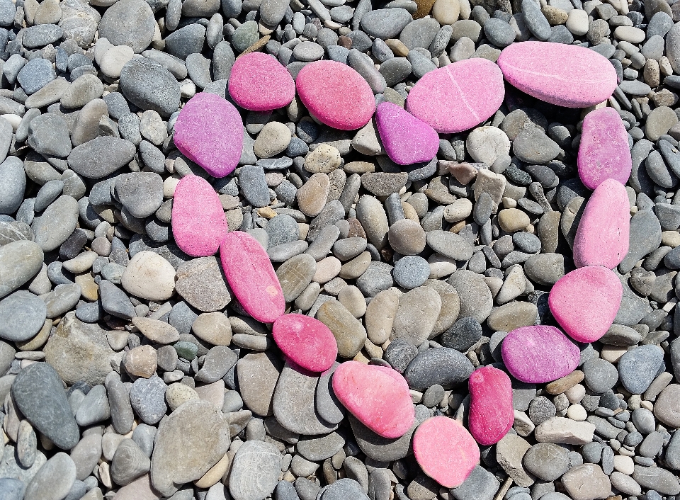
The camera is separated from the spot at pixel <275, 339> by 46.0 centimeters.
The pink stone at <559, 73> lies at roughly 51.0 centimeters from the camera.
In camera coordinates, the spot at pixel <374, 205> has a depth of 49.5 centimeters.
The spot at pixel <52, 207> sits 49.0 centimeters from the camera.
